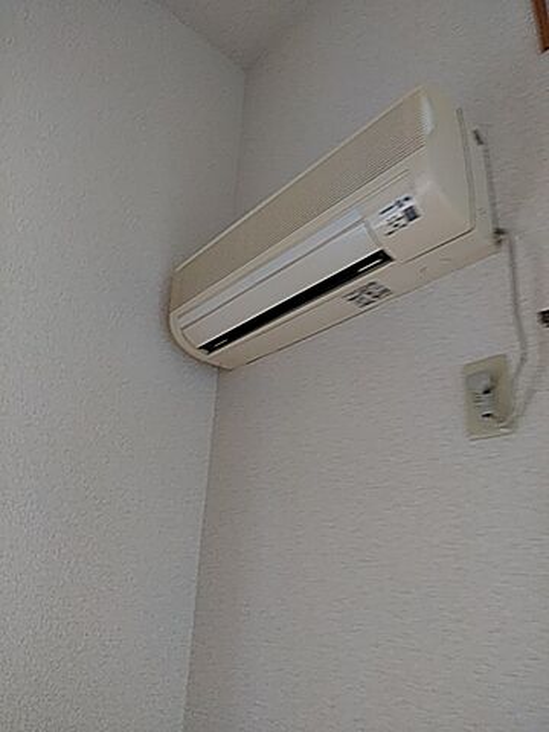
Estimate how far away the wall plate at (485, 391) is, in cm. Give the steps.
Endpoints: (486, 357), (491, 436)
Actual size: about 12.0 cm
Apparent size = sqrt((491 - 486)^2 + (436 - 357)^2) = 79 px
Focal length: about 570 px
Depth = focal length * actual size / apparent size = 570 * 12.0 / 79 = 86.6 cm
